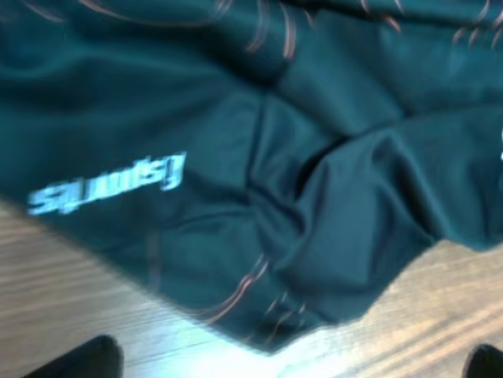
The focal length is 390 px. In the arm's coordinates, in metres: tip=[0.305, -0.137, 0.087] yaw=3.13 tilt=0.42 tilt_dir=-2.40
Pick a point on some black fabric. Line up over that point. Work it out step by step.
Black fabric: at (279, 126)
Where the gripper would land: (231, 256)
Error right in the picture: about 0.023 m
Error up in the picture: about 0.060 m
Picture right, in the arm's axes = (cos(yaw), sin(yaw)) = (cos(3.13), sin(3.13)) = (-1.000, 0.012)
Picture up, in the arm's axes = (-sin(yaw), cos(yaw)) = (-0.012, -1.000)
Move = error right * picture right + error up * picture up = 0.023 * (-1.000, 0.012) + 0.060 * (-0.012, -1.000) = (-0.024, -0.060) m
New position = tip + move = (0.305, -0.137) + (-0.024, -0.060) = (0.281, -0.197) m
Distance to move = sqrt((-0.024)^2 + (-0.060)^2) = 0.065 m
Already lined up (within 0.02 m)? 0.065 >= 0.02, so no
